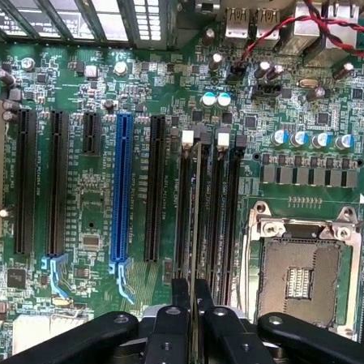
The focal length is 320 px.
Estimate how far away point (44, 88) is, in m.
0.20
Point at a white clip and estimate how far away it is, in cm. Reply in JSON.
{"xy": [188, 135], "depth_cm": 18.4}
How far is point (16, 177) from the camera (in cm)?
19.6
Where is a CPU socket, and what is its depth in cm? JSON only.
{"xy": [303, 275], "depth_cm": 20.4}
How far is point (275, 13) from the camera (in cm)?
18.1
